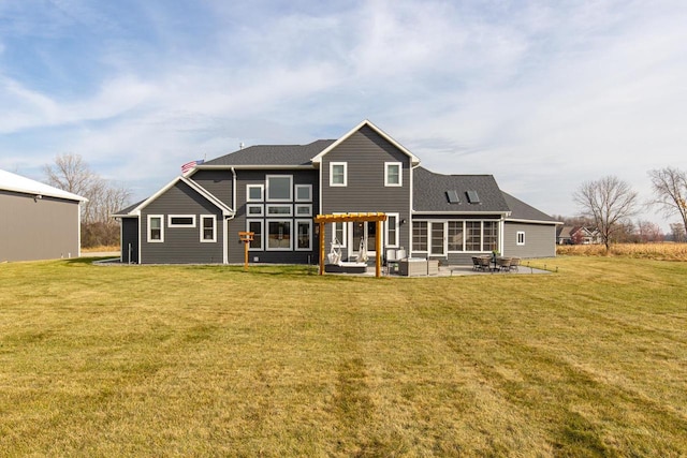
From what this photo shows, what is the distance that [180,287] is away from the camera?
40.4 feet

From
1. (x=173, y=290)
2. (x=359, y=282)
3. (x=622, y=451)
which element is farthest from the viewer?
(x=359, y=282)

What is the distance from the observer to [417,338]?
273 inches

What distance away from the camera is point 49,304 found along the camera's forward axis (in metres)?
9.48

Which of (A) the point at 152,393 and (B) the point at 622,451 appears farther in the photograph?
(A) the point at 152,393

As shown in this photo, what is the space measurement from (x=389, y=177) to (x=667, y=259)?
25.3 meters

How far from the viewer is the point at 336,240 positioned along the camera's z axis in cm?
2016

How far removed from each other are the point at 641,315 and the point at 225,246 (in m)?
18.3

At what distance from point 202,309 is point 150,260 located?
44.8 ft

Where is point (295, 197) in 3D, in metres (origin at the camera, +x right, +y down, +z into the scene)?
(-2.78, -1.81, 22.20)

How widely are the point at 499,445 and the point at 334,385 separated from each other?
6.63 ft

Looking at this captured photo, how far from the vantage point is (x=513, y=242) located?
2678 centimetres

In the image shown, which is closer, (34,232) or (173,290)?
(173,290)

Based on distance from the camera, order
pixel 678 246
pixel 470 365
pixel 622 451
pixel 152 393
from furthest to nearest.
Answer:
pixel 678 246
pixel 470 365
pixel 152 393
pixel 622 451

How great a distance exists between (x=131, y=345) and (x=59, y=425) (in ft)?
8.62

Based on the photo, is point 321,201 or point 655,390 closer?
point 655,390

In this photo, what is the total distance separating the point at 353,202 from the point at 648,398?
16.8 meters

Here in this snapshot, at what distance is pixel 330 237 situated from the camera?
20.6 meters

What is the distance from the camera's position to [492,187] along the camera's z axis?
2417cm

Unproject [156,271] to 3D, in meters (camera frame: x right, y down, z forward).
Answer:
(-8.25, 1.89, 16.80)

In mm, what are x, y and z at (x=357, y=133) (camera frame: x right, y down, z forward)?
(777, -5121, 20453)

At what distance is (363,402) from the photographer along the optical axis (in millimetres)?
4301

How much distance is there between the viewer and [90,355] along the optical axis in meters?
5.79
